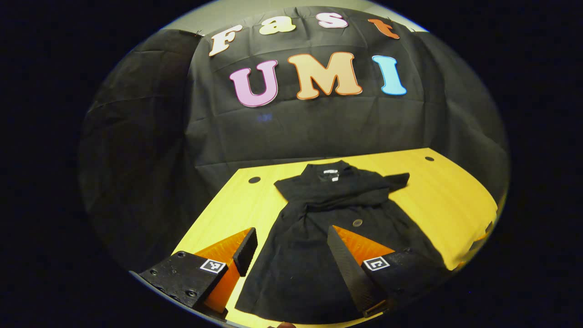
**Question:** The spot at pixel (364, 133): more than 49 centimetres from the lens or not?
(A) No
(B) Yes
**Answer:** (B) Yes

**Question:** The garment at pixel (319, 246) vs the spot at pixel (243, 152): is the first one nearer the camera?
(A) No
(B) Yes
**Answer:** (B) Yes

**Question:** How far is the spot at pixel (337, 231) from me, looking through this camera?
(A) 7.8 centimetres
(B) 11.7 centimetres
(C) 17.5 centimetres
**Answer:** (B) 11.7 centimetres

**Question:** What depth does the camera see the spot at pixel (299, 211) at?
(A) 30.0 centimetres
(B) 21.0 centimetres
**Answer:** (A) 30.0 centimetres

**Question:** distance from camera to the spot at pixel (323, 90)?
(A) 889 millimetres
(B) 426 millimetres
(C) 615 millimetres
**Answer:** (C) 615 millimetres

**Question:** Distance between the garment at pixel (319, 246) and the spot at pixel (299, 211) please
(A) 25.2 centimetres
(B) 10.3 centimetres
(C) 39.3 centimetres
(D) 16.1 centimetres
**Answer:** (B) 10.3 centimetres

